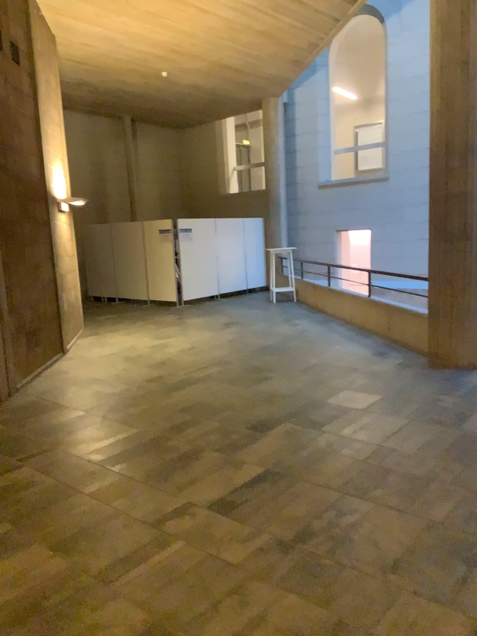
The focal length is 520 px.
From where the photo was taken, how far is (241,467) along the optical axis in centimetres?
344

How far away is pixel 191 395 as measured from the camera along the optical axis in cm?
494

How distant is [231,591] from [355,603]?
52 cm

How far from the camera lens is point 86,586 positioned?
2.31 m

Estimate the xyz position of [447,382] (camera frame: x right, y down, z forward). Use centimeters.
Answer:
(198, 67, 493)

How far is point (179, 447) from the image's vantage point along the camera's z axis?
12.5ft

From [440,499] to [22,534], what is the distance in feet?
7.40

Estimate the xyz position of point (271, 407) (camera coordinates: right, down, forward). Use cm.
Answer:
(29, 84, 454)

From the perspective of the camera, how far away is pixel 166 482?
10.7ft

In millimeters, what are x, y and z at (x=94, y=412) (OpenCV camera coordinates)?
(-1253, 888, 4586)

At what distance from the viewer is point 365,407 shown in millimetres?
4426

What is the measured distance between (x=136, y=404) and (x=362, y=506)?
8.12 ft

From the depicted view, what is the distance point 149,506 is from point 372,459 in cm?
147

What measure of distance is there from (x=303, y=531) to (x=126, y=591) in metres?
0.90

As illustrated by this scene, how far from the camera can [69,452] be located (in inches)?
149

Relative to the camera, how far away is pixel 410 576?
90.0 inches

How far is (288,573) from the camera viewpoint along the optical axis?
2334 millimetres
